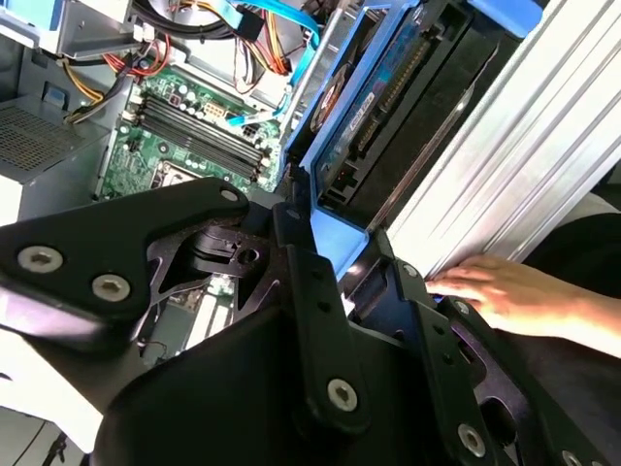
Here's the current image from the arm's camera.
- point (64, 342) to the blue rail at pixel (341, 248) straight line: 10 centimetres
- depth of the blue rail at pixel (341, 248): 14 centimetres
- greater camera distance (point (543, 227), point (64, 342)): point (543, 227)
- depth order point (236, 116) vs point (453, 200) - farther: point (453, 200)
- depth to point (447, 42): 11 centimetres
